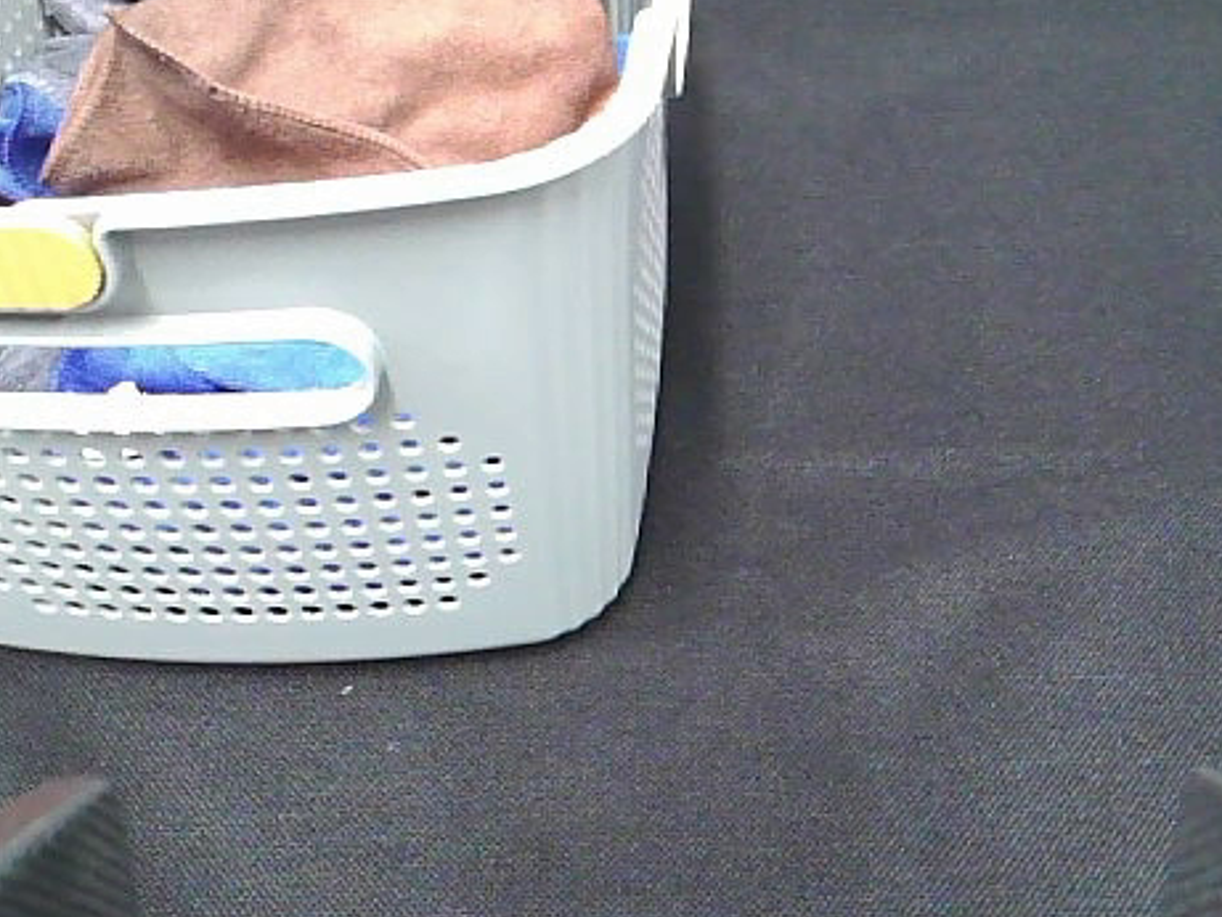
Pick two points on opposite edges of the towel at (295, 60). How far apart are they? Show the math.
True size ~ 18.9 cm
Endpoints: (84, 75), (611, 39)
Size in pixels = sqrt((611 - 84)**2 + (75 - 39)**2) = 528 px
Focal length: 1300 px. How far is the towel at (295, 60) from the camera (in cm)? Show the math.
Depth = focal length * true size / size in pixels = 1300 * 18.9 / 528 = 46.5 cm
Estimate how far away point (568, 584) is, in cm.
40.5
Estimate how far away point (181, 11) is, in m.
0.511
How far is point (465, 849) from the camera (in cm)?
38.6
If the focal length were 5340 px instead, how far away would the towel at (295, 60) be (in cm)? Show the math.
Depth = focal length * true size / size in pixels = 5340 * 18.9 / 528 = 191.1 cm
